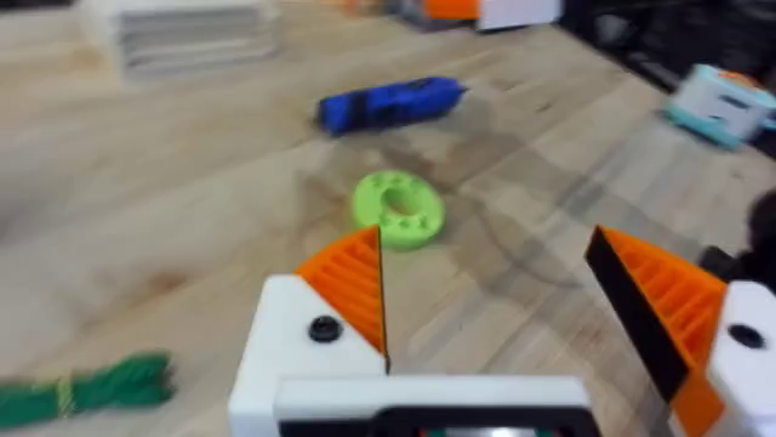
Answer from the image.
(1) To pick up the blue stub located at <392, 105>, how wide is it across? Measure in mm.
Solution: around 45 millimeters
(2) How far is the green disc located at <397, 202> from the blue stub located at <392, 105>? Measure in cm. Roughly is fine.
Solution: around 13 centimeters
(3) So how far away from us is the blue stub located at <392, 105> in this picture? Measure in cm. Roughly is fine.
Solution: around 50 centimeters
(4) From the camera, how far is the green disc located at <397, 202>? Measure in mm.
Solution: around 439 millimeters
